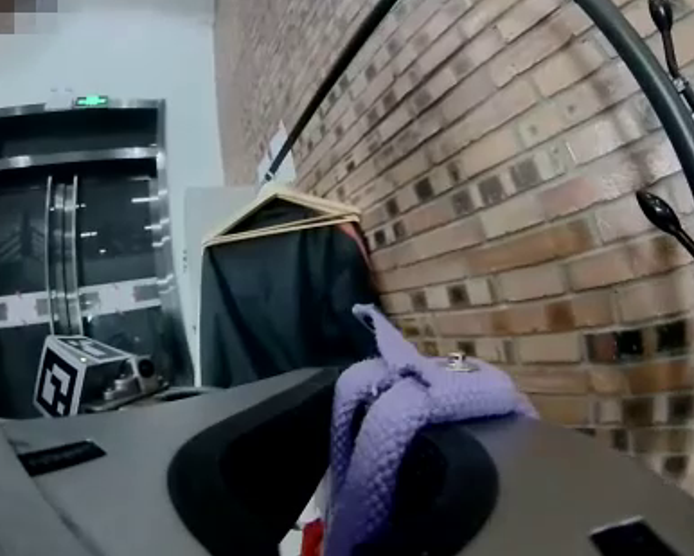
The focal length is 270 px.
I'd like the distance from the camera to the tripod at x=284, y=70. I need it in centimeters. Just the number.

Not found

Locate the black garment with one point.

x=274, y=294

